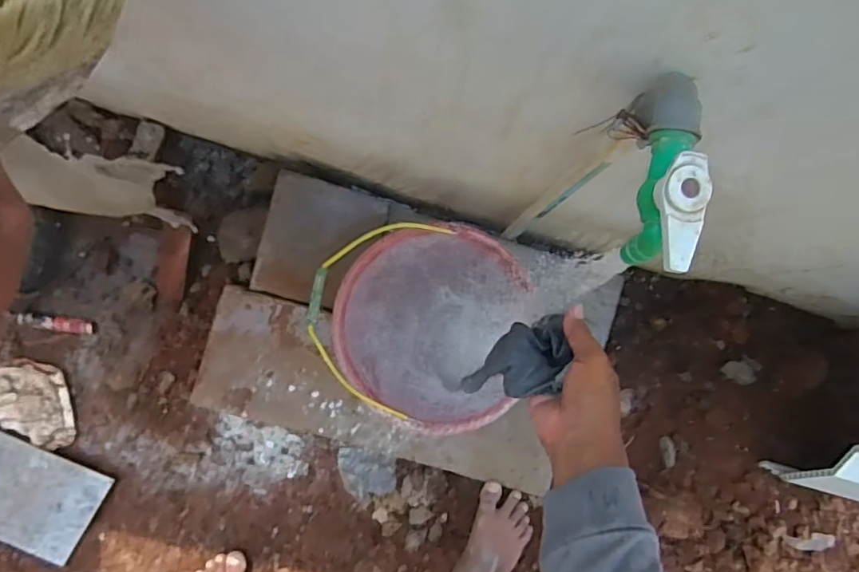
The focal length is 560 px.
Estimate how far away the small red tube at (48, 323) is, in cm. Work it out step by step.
Endpoints: (14, 319), (95, 328)
True span ≈ 13.9 cm
Span in the image = sqrt((95 - 14)^2 + (328 - 319)^2) = 81 px
Distance from the camera = focal length * true span / span in the image = 560 * 13.9 / 81 = 96.1 cm
